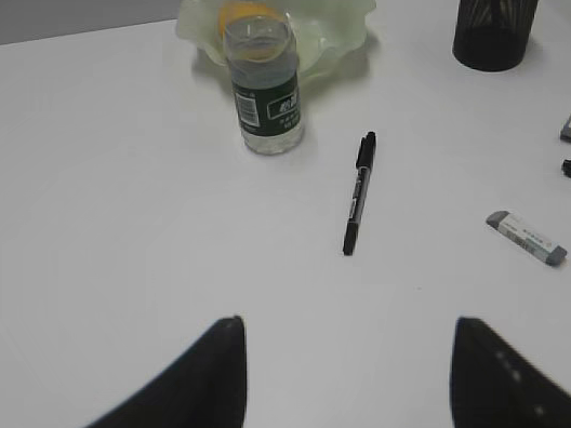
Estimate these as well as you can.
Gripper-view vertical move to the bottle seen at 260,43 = up
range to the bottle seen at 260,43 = 17 inches
